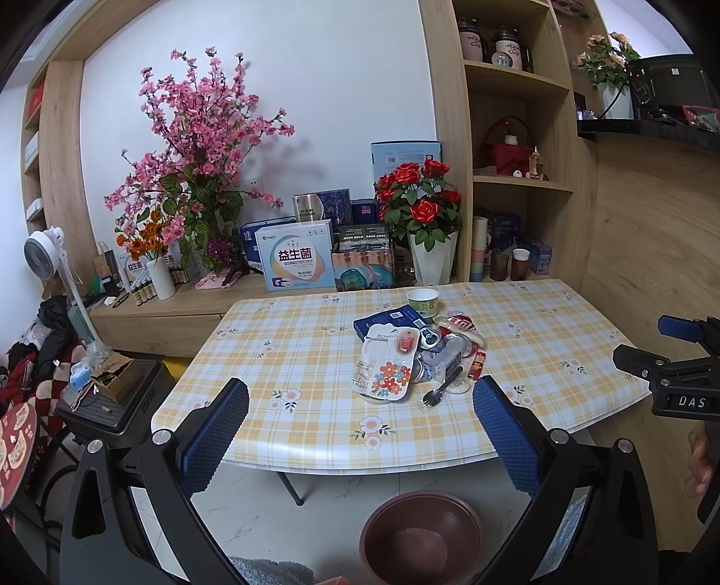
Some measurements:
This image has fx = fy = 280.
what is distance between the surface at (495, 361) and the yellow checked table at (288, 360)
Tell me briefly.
Approximately 463 mm.
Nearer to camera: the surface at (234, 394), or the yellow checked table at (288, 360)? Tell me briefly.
The surface at (234, 394) is closest.
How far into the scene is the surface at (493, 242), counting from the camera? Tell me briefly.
About 1067 mm.
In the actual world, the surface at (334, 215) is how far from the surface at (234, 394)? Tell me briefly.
Roughly 971 mm in a straight line.
